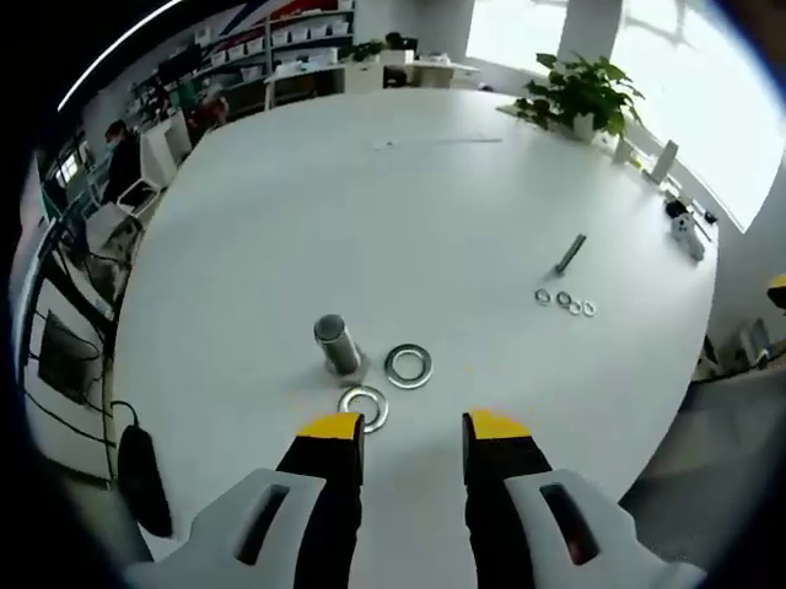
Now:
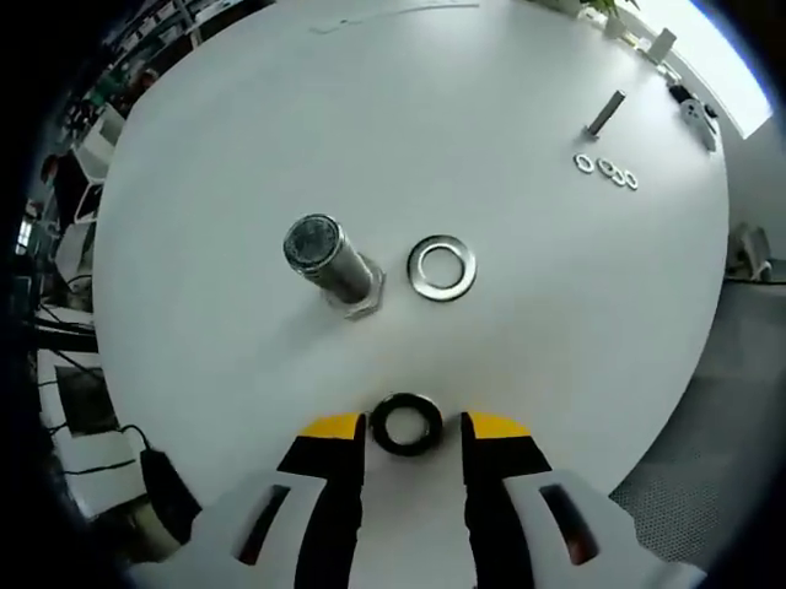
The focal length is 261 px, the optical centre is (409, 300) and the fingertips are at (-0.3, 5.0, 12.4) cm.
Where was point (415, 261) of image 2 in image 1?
[392, 358]
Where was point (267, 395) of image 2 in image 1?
[256, 420]
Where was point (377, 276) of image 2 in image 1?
[363, 362]
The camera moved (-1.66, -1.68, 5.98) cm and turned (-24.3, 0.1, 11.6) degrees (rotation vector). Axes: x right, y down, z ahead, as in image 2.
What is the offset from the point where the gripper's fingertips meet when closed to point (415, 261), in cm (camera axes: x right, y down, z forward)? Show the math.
Same point in image 1: (392, 358)
Lens distortion: small
With the camera's turn undone = (392, 358) rotated by (24.3, -0.1, -11.6) degrees = (392, 249)
Shift in x = 392 - 415 = -23 px
Pixels from centre = 392 - 409 = -17 px
Depth = (focal length · move right - pixels from centre · move ahead) / shift = (261 · (-1.66) - (-17) · 5.98) / (-23) = (-433.26 - (-101.66)) / (-23) = -331.6 / (-23) = 14.4 cm
Right of the camera = (x - centre x) · depth / focal length = (415 - 409) · 14.4 / 261 = 0.3 cm
Down from the camera = (y - centre y) · depth / focal length = (261 - 300) · 14.4 / 261 = -2.2 cm
Offset = (right, down, depth) - fingertips = (0.3, -2.2, 14.4) - (-0.3, 5.0, 12.4) = (0.6, -7.2, 2.0) cm
Between the fingers? no
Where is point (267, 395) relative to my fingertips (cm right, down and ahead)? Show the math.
Same point in image 1: (256, 420)
Lens distortion: too large to triangulate
Depth ≈ 12.9 cm
Right of the camera ≈ -8.4 cm
Down from the camera ≈ 5.6 cm
Offset = (right, down, depth) - fingertips = (-8.4, 5.6, 12.9) - (-0.3, 5.0, 12.4) = (-8.1, 0.6, 0.5) cm
Between the fingers? no
